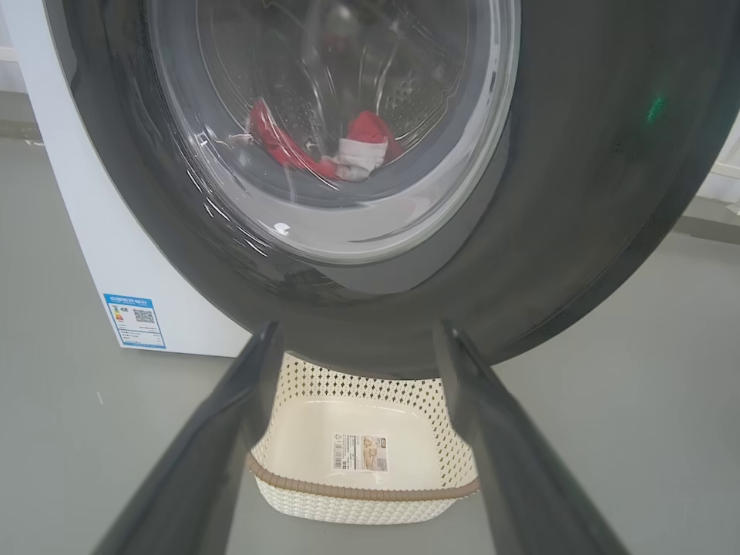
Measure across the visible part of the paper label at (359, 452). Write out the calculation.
Actual size ~ 7.8 cm
Edges: (332, 451), (387, 453)
Size in the image = sqrt((387 - 332)**2 + (453 - 451)**2) = 55 px
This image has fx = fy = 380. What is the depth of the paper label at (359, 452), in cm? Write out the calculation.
Distance from the camera = focal length * actual size / size in the image = 380 * 7.8 / 55 = 53.9 cm
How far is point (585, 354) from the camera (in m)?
0.756
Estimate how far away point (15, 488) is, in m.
0.452
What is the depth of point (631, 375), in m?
0.726
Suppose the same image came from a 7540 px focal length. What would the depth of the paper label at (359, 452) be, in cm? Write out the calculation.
Distance from the camera = focal length * actual size / size in the image = 7540 * 7.8 / 55 = 1069.3 cm
